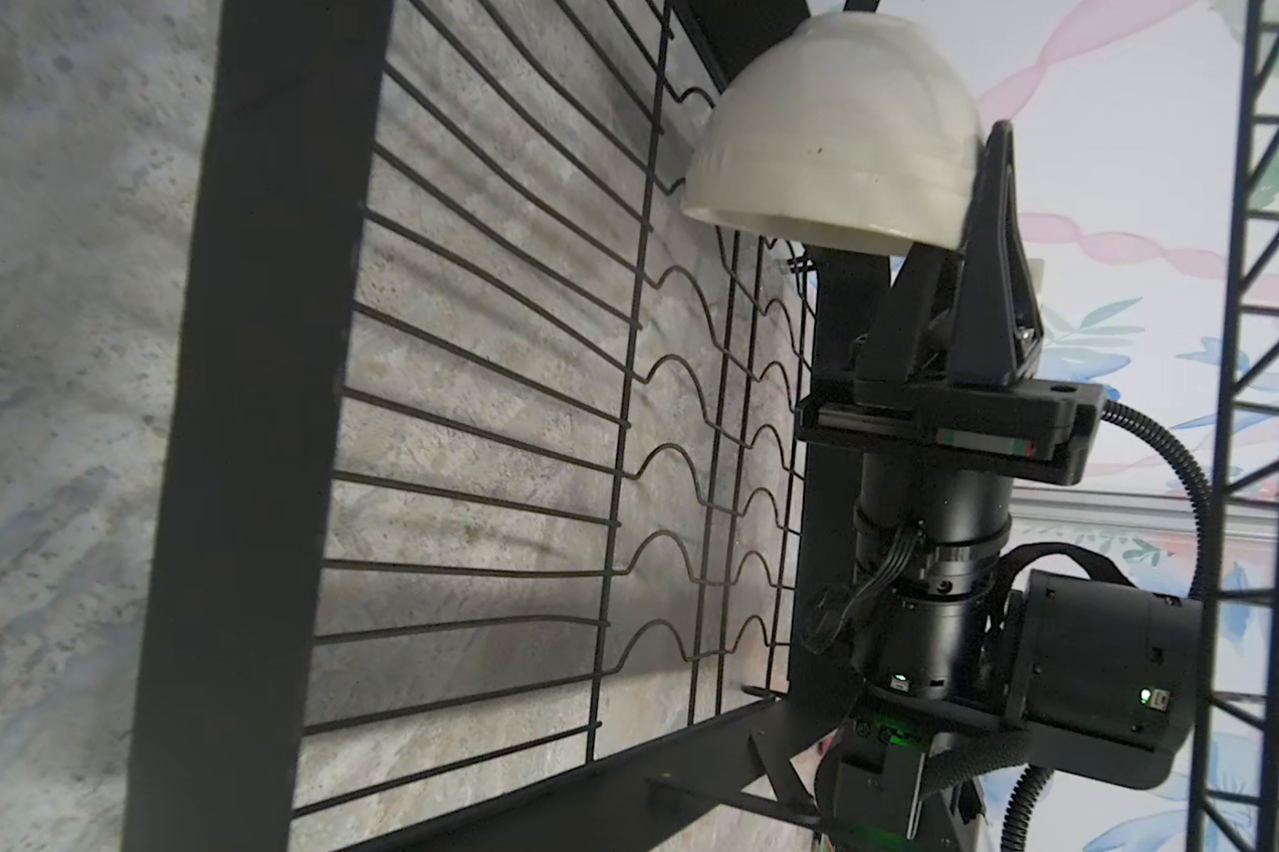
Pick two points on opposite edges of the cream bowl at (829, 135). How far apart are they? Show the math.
Actual size ≈ 9.0 cm
Edges: (715, 103), (976, 156)
Apparent size = √((976 - 715)² + (156 - 103)²) = 266 px
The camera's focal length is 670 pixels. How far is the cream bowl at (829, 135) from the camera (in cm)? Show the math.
Depth = focal length × actual size / apparent size = 670 × 9.0 / 266 = 22.7 cm
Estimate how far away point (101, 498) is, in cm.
13.2
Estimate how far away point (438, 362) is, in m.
0.199
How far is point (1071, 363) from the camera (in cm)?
57.5
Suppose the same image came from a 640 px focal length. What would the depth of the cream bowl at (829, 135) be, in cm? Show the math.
Depth = focal length × actual size / apparent size = 640 × 9.0 / 266 = 21.7 cm
